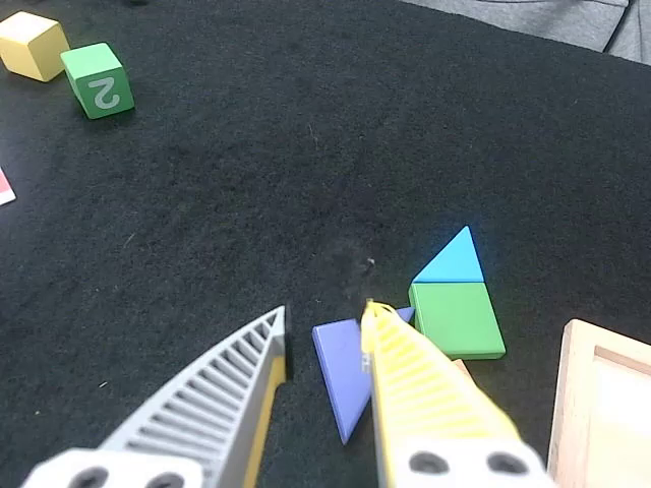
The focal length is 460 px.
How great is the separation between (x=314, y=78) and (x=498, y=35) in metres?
0.16

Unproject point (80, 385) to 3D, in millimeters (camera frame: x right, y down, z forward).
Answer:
(-91, 57, 180)

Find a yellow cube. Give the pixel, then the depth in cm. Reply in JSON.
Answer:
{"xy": [34, 44], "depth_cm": 26.7}

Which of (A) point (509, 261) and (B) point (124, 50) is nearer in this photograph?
(A) point (509, 261)

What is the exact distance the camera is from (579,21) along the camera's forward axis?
0.40 metres

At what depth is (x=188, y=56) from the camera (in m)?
0.31

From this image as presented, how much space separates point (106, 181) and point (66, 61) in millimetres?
77

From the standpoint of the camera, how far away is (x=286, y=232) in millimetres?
230

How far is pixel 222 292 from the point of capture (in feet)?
0.68

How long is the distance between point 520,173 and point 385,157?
77mm

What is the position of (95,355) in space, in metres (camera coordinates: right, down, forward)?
(-0.089, 0.047, 0.188)

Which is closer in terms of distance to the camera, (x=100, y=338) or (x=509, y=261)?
(x=100, y=338)

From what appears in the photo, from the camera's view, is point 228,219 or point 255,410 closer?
point 255,410

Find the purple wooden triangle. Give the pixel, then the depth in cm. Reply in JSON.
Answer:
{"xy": [342, 371], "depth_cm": 18.1}

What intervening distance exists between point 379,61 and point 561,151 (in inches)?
5.24

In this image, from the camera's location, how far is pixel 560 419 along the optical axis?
0.18 m

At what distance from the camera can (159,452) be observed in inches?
3.16

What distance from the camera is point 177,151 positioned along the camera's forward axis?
10.16 inches

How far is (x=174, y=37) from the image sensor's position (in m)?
0.33

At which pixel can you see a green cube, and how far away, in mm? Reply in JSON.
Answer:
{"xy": [96, 79], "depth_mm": 255}
